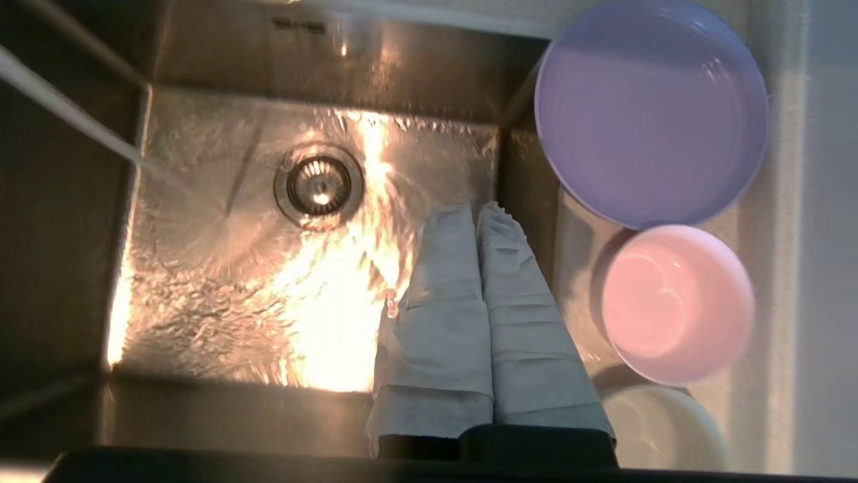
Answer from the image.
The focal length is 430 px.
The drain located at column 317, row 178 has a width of 12 centimeters.
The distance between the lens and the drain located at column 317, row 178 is 59 centimeters.
